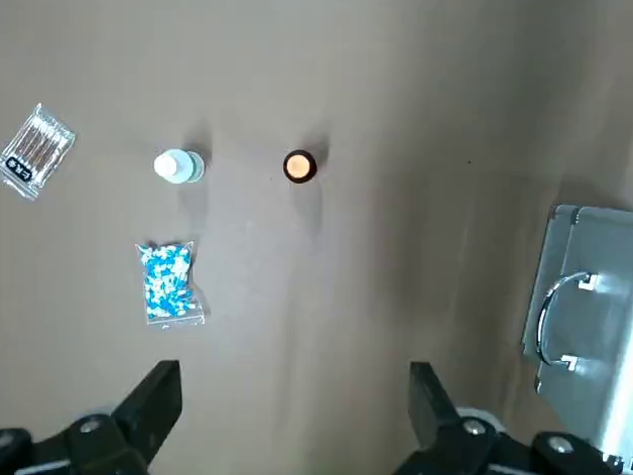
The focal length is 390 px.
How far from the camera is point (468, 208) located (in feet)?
1.966

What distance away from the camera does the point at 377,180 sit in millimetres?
594

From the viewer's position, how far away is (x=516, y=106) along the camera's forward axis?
22.68 inches

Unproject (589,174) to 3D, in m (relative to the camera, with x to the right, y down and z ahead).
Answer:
(0.416, -0.096, 0.591)

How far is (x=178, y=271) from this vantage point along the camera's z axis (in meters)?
0.602

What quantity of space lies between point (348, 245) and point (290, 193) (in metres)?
0.120

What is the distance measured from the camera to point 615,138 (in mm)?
582

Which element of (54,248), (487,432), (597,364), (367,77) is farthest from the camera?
(54,248)

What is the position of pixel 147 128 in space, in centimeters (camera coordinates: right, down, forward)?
(-25.2, -16.3, 58.3)

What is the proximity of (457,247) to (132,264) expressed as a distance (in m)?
0.510

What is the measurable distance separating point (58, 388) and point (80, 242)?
0.255 metres

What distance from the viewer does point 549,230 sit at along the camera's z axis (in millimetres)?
587

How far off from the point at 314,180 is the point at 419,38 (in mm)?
252

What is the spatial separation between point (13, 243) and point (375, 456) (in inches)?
27.02

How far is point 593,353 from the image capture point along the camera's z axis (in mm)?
407

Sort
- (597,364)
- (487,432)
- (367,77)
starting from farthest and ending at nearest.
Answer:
(367,77), (597,364), (487,432)

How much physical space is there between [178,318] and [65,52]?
0.426 metres

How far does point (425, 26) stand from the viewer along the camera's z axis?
1.836ft

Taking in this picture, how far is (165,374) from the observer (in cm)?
12.8

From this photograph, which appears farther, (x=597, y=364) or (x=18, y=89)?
(x=18, y=89)

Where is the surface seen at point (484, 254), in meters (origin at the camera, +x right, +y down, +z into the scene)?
(0.263, 0.027, 0.610)

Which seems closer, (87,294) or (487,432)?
(487,432)

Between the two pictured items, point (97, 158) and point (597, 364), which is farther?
point (97, 158)
